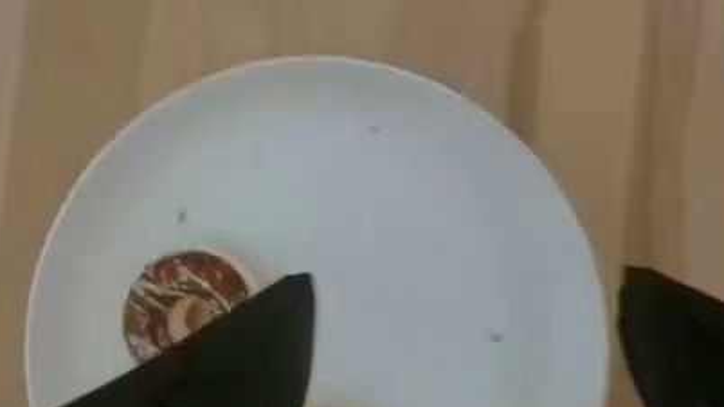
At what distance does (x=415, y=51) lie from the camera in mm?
216

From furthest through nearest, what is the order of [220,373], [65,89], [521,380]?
[65,89], [521,380], [220,373]

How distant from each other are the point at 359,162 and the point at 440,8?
6.6 centimetres

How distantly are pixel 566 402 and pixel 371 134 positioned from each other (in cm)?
11.8

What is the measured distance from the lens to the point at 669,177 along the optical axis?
8.18 inches

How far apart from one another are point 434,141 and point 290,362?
132mm

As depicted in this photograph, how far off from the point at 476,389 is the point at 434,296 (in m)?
0.036

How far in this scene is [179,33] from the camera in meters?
0.224

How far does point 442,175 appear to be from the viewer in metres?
0.210

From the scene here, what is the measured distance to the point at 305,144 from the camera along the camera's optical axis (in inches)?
8.52

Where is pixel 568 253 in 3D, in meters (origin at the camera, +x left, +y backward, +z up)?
(-0.071, -0.194, -0.017)

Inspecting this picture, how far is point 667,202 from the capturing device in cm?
20.8

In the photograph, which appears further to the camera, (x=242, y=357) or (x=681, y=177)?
(x=681, y=177)

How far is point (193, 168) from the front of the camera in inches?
8.62

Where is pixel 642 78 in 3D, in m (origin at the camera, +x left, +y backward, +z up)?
(-0.105, -0.208, 0.047)

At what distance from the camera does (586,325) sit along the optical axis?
0.642 ft

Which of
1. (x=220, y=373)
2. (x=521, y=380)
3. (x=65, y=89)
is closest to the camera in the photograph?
(x=220, y=373)

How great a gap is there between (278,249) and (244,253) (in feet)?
0.042

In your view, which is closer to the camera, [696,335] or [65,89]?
[696,335]

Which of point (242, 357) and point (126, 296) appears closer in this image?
point (242, 357)

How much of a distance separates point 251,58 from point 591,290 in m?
0.149

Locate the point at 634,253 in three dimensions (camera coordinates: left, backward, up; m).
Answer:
(-0.102, -0.210, -0.018)

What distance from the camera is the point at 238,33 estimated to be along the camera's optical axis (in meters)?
0.222
